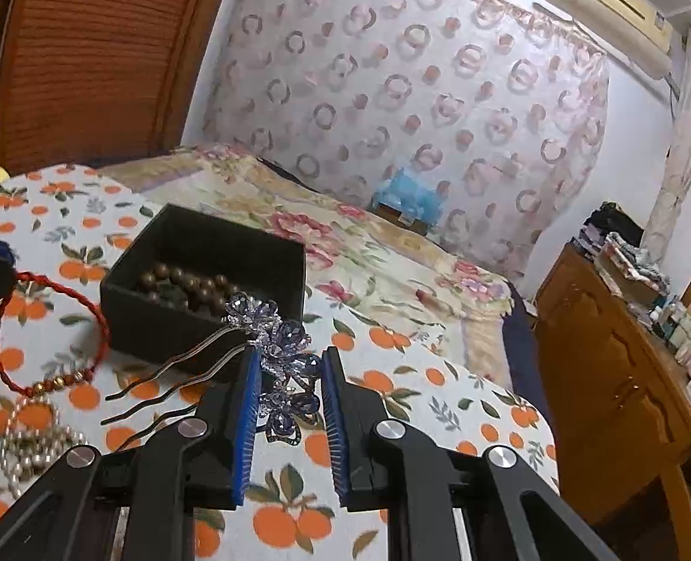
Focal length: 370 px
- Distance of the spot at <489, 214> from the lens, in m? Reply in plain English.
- 1.98 m or so.
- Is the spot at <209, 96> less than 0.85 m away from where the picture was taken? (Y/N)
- N
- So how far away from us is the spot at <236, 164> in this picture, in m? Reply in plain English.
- About 1.33 m.
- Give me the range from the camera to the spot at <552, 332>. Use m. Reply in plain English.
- Looks like 1.74 m.
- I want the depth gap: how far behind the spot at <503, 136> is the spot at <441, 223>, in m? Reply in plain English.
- Depth difference is 0.28 m.
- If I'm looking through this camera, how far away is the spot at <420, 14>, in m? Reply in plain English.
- I'd estimate 1.61 m.
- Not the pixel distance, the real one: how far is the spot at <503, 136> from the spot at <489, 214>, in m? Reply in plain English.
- Looks like 0.45 m.
